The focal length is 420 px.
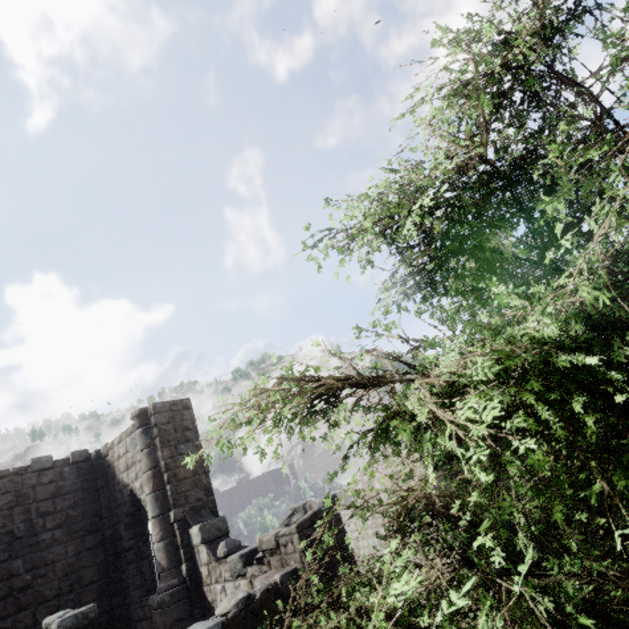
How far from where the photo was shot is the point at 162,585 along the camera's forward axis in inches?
448

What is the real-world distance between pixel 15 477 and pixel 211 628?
10526mm

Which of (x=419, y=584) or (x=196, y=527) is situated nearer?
(x=419, y=584)

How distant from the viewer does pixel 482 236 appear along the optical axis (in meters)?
3.88

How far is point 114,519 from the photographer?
48.6ft

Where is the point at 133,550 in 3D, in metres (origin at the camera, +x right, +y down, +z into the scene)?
(-5.81, 7.54, 14.11)

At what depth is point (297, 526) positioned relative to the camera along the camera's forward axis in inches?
339

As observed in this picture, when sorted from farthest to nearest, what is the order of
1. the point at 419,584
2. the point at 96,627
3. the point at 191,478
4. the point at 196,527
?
the point at 191,478 > the point at 196,527 > the point at 96,627 > the point at 419,584

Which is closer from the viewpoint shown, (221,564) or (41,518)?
(221,564)

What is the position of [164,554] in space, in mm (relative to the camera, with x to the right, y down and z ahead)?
(-3947, 6316, 11608)

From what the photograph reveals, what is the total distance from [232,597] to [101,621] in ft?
30.1

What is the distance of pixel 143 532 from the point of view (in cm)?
1444

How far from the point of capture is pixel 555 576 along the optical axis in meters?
3.95

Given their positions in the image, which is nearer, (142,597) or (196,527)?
(196,527)

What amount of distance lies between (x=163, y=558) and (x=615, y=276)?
12.3m

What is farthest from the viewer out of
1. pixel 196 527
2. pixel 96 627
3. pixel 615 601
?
pixel 196 527

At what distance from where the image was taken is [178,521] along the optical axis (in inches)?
464

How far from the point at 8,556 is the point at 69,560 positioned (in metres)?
1.70

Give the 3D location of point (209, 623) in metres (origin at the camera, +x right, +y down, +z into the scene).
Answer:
(-1.73, 5.11, 7.32)

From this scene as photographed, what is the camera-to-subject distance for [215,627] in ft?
23.5

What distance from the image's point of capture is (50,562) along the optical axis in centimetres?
1373

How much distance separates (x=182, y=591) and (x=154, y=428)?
4.22m

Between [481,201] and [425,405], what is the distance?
7.25 feet
